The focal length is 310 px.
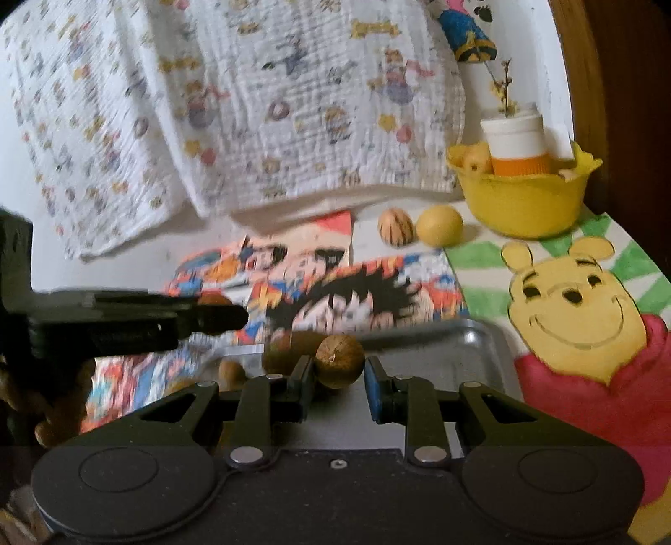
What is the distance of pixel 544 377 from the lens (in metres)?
0.199

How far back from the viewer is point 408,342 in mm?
267

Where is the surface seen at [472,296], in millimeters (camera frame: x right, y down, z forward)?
(135, 7, 299)

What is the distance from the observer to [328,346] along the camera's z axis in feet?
0.465

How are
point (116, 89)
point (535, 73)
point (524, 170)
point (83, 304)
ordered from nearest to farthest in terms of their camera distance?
point (83, 304) < point (524, 170) < point (535, 73) < point (116, 89)

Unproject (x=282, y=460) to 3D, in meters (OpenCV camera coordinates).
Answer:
(-0.011, 0.034, 0.054)

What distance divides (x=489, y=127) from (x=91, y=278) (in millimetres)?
975

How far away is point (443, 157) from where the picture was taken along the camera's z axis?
1.404 ft

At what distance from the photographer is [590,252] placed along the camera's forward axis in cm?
28.4

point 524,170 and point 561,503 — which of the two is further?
point 524,170

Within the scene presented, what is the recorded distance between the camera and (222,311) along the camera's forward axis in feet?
0.635

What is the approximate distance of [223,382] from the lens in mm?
288

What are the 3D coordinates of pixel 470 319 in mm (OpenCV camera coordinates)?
(111, 26, 249)

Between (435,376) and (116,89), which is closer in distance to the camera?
(435,376)

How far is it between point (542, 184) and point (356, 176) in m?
0.281

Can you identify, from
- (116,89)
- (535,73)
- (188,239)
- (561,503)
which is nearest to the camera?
(561,503)

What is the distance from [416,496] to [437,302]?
0.279 metres

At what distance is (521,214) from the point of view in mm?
314

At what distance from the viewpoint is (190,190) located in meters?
0.453

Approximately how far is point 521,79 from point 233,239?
59.9cm

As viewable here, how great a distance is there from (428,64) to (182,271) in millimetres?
558

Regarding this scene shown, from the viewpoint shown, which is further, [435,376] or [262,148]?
[262,148]
